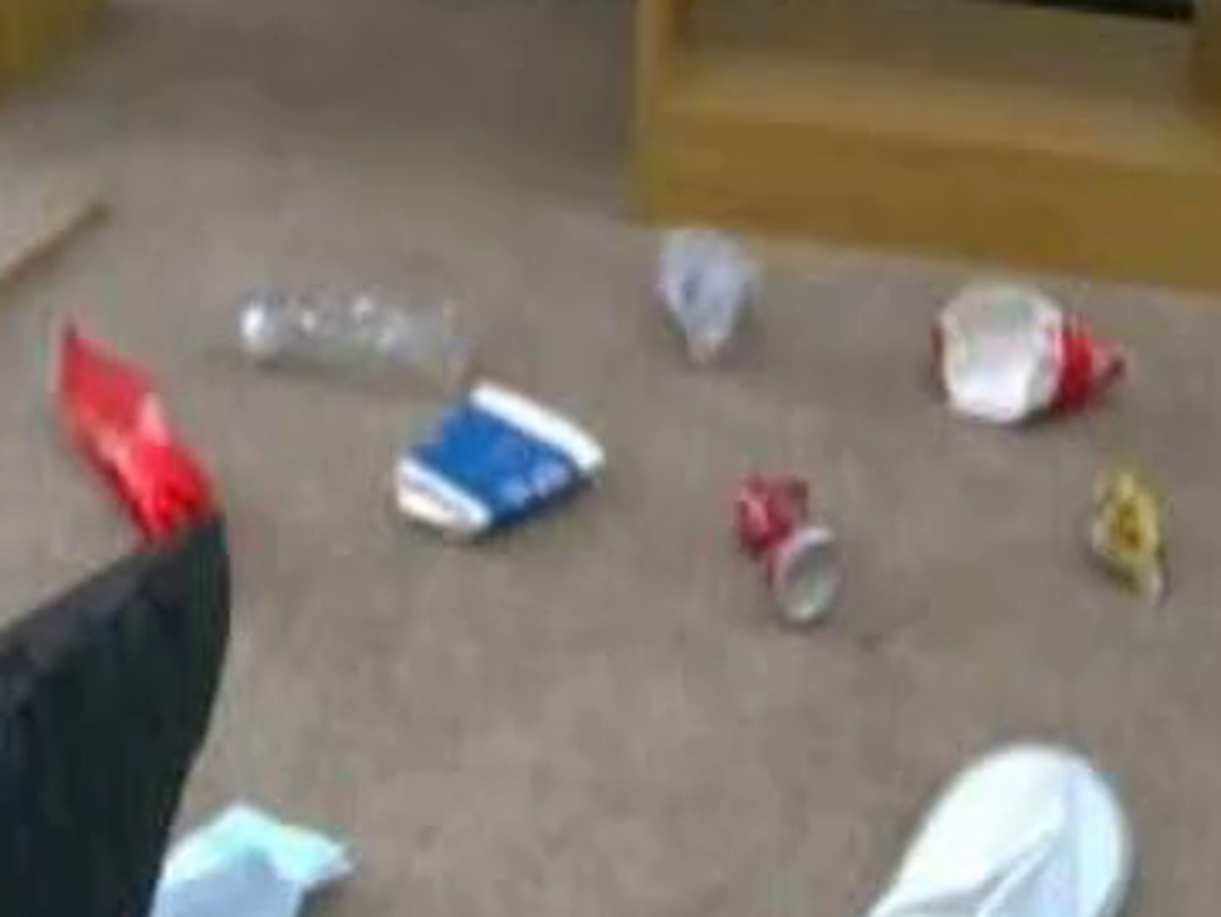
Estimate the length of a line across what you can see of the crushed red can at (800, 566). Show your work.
True size ≈ 10.6 cm
Opposite edges: (754, 474), (825, 616)
Size in pixels = √((825 - 754)² + (616 - 474)²) = 159 px
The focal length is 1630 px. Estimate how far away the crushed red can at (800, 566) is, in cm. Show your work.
Depth = focal length · true size / size in pixels = 1630 · 10.6 / 159 = 108.7 cm
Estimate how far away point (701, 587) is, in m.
1.074
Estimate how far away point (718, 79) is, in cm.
151.4
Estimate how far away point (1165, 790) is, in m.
0.962
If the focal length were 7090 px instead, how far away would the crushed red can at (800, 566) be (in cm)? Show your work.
Depth = focal length · true size / size in pixels = 7090 · 10.6 / 159 = 472.7 cm
